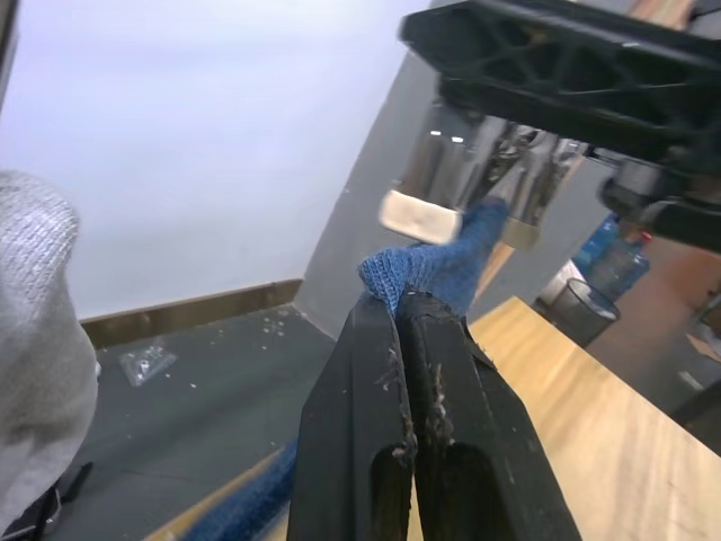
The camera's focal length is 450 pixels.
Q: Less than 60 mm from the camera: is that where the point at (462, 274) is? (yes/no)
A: No
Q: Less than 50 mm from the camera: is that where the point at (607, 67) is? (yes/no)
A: No
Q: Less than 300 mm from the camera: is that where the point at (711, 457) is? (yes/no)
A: No
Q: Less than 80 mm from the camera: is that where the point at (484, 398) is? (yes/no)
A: Yes
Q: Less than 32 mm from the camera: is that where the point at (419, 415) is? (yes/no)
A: No
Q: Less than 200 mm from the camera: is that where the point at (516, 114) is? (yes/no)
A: Yes
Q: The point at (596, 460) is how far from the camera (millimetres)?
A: 410 mm
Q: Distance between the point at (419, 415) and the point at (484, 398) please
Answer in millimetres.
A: 10 mm
